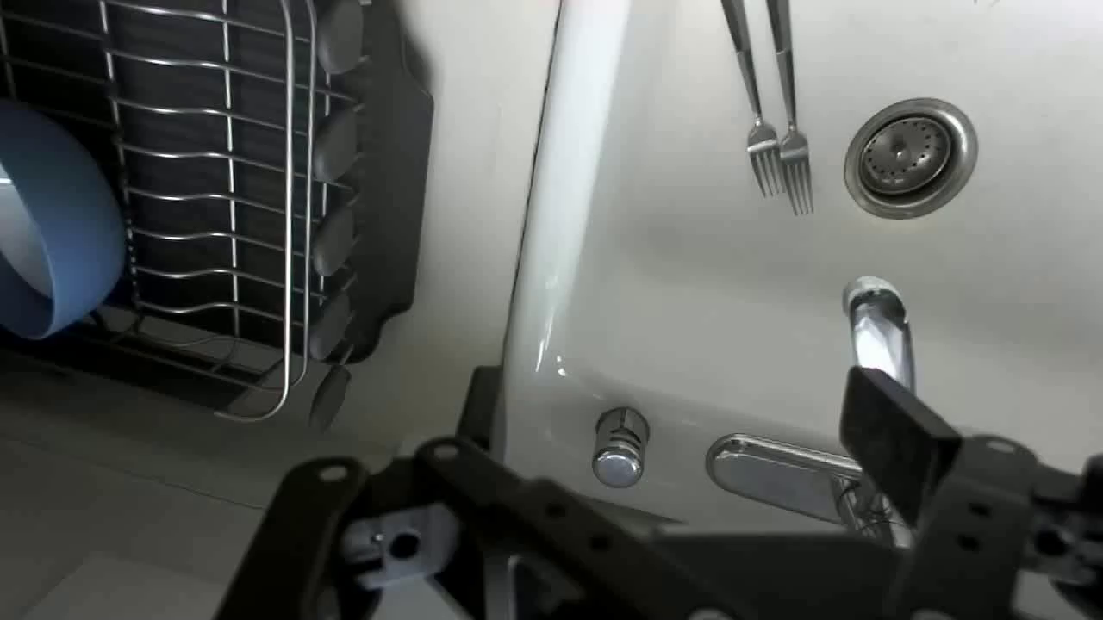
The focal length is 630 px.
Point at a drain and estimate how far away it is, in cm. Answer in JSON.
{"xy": [909, 164], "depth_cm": 60.4}
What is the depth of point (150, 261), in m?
0.48
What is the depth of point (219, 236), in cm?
46.8
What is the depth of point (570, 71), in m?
0.43
